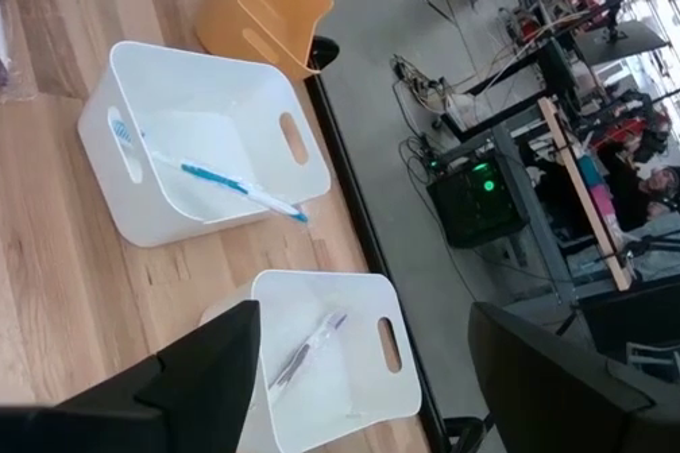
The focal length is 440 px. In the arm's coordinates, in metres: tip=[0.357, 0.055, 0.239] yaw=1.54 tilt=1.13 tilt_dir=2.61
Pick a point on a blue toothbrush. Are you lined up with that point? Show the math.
Blue toothbrush: pixel (217, 178)
Going straight down, the gripper lands at: (39, 431)
Error right in the picture ≈ 0.066 m
Error up in the picture ≈ 0.211 m
Picture right, in the arm's axes = (cos(yaw), sin(yaw)) = (cos(1.54), sin(1.54)) = (0.031, 1.000)
Picture up, in the arm's axes = (-sin(yaw), cos(yaw)) = (-1.000, 0.031)
Move = error right × picture right + error up × picture up = 0.066 × (0.031, 1.000) + 0.211 × (-1.000, 0.031) = (-0.209, 0.073) m
Goal = tip + move = (0.357, 0.055) + (-0.209, 0.073) = (0.148, 0.128) m
Length of the move = √((-0.209)² + 0.073²) = 0.221 m
Lined up (within 0.02 m)? 0.221 ≥ 0.02, so no
